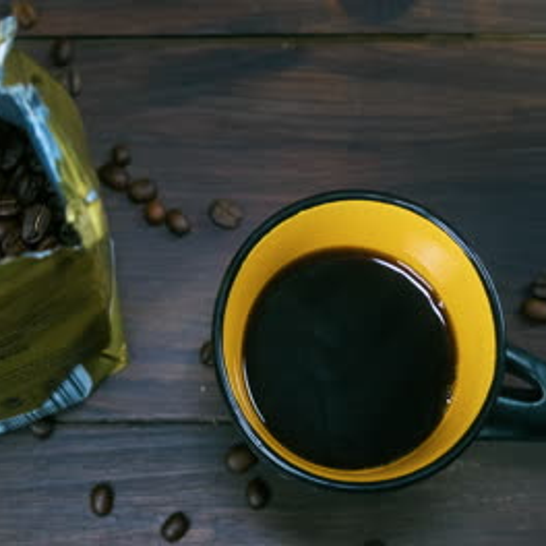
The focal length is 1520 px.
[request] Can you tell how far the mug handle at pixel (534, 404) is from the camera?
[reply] The distance between the camera and the mug handle at pixel (534, 404) comes out to 46 centimetres.
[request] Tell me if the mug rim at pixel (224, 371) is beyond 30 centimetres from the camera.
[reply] Yes.
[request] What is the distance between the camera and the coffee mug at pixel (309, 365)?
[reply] Seen from the camera, the coffee mug at pixel (309, 365) lies at a depth of 49 centimetres.
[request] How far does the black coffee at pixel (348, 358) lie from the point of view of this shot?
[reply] The range from the camera to the black coffee at pixel (348, 358) is 49 centimetres.
